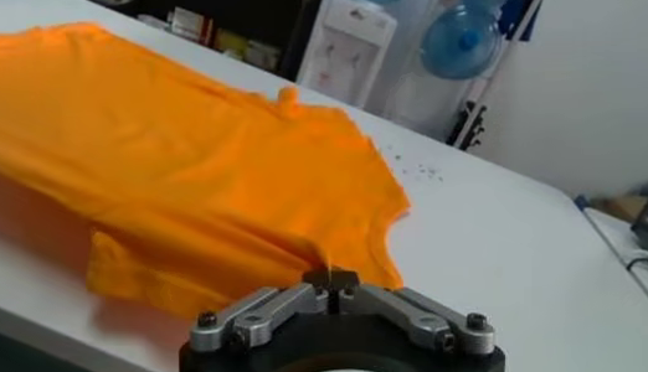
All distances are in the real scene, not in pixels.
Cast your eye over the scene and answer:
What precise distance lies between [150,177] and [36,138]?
10.6 cm

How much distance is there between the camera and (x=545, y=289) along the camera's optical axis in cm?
45.2

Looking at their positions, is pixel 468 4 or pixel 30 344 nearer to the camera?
pixel 30 344

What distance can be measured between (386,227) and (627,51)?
1950 millimetres

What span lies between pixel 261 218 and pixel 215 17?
1826 millimetres

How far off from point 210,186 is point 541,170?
82.85 inches

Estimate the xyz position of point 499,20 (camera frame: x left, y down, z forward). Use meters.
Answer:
(-0.669, -0.632, 1.557)

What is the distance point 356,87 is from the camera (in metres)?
1.68

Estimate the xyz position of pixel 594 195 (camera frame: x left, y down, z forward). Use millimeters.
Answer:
(-1382, 47, 2124)

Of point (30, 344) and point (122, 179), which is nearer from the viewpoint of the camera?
point (30, 344)

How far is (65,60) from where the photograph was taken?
1.646 feet

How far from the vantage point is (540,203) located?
670 millimetres

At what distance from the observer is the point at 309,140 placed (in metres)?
0.56

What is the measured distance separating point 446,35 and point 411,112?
1.898ft

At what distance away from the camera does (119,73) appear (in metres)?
0.52

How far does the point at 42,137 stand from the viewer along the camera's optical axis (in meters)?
0.36

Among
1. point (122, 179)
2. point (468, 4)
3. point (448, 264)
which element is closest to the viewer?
point (122, 179)

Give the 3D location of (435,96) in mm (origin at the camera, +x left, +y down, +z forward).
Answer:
(-543, -442, 2008)

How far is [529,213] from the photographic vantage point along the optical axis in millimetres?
617

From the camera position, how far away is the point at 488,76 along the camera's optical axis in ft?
5.18

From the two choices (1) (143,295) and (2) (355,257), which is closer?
(1) (143,295)

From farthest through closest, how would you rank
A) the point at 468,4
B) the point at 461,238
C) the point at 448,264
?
the point at 468,4
the point at 461,238
the point at 448,264

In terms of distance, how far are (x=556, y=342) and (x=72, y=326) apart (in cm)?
39.5
